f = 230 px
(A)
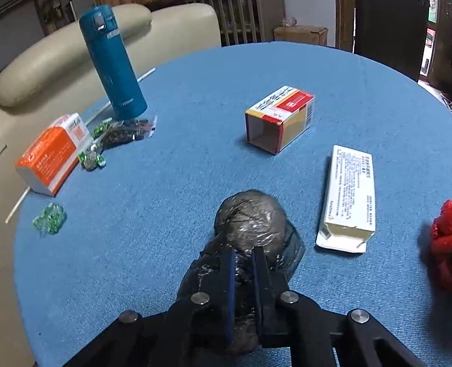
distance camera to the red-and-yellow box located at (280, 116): 22.8 cm.
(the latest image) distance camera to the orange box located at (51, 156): 27.7 cm.
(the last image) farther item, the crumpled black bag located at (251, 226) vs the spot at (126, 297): The spot at (126, 297).
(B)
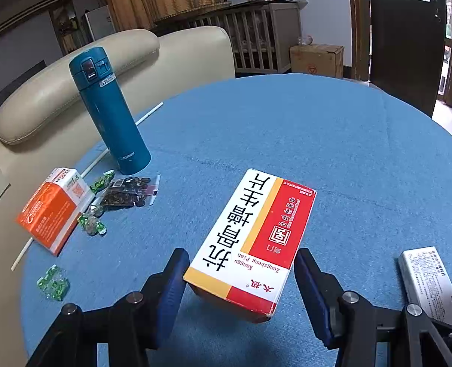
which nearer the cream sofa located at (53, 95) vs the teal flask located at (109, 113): The teal flask.
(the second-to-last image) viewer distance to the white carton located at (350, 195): 18.1 cm.
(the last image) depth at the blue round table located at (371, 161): 28.6 cm.
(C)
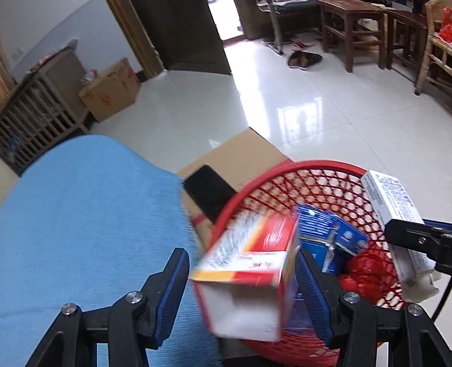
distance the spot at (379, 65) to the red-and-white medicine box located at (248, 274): 180.8 cm.
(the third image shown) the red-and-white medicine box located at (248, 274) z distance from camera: 9.7 cm.
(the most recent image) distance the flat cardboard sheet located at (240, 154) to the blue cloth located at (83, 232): 34.6 cm.
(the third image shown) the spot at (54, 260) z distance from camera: 25.7 cm.
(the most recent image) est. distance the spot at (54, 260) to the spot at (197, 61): 191.6 cm.
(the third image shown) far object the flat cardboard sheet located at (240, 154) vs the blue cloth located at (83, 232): The flat cardboard sheet.
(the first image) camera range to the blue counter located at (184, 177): 25.9 cm.
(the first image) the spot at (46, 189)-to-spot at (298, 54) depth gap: 22.4 cm.
